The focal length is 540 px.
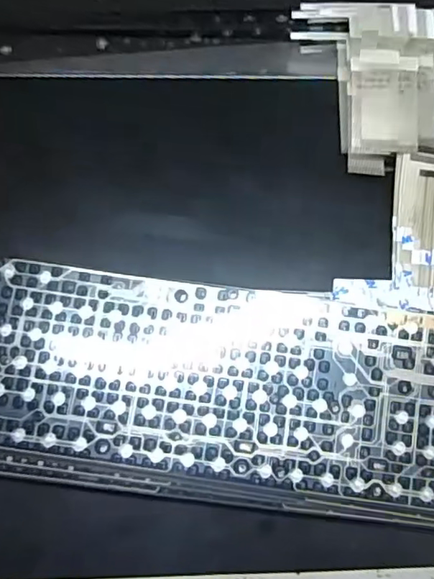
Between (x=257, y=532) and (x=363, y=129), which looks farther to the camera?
(x=363, y=129)

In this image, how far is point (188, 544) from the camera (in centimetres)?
32.3

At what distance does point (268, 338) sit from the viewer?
344 millimetres

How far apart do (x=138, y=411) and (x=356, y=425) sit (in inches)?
5.35

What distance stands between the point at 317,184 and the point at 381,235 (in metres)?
0.06

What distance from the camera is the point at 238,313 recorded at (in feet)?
1.15

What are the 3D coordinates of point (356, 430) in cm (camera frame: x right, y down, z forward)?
(8.6, 8.7, 32.4)

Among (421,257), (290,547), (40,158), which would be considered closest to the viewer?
(290,547)

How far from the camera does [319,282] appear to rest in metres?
0.37

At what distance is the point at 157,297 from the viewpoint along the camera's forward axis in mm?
360

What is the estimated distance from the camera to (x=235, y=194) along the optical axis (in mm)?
397

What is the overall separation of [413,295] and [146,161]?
0.21 meters

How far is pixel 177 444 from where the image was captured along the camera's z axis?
0.33 metres

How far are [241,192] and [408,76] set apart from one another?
0.14 m

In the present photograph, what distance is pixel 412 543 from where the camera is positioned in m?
0.31

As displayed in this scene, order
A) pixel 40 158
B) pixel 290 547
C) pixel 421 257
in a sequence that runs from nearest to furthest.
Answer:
pixel 290 547, pixel 421 257, pixel 40 158

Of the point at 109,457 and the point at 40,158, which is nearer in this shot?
the point at 109,457

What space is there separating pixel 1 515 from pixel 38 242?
175mm

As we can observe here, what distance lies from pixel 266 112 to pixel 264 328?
0.528 feet

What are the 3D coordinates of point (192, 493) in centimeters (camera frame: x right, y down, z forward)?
(-1.4, 12.5, 32.5)

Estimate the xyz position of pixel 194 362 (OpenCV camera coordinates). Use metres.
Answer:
(-0.013, 0.047, 0.344)

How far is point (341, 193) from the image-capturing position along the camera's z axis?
1.278 feet
